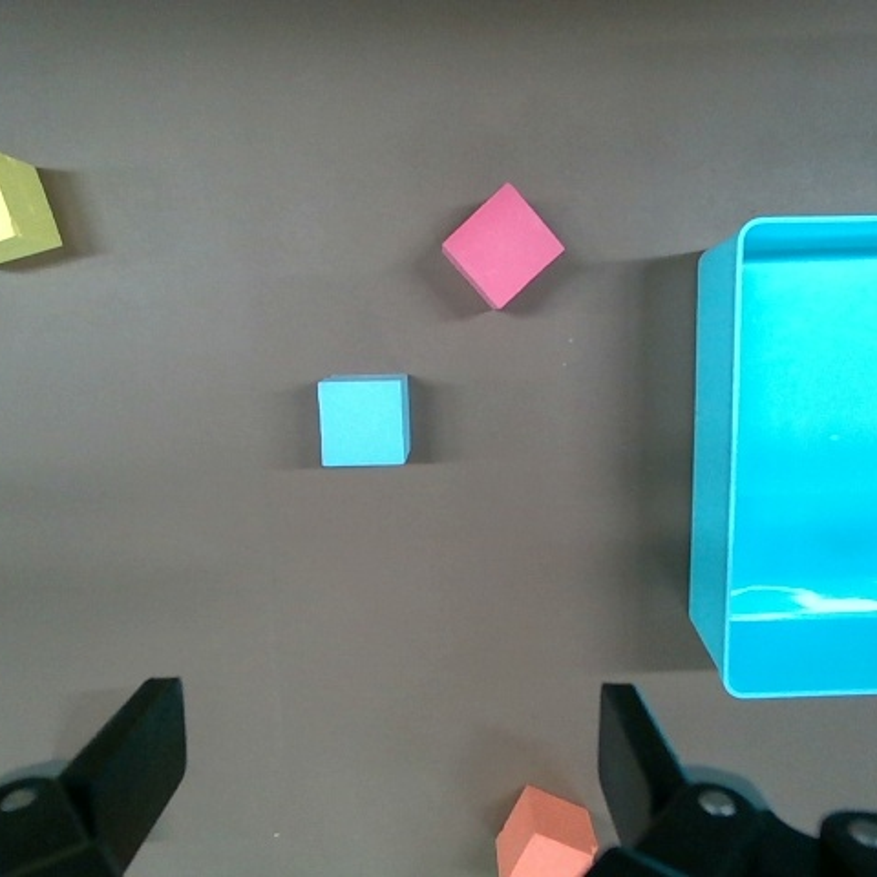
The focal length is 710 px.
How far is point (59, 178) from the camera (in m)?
0.525
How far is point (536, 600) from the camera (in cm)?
58.1
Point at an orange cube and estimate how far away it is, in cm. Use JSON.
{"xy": [547, 839], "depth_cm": 54.5}
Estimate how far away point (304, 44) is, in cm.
50.9
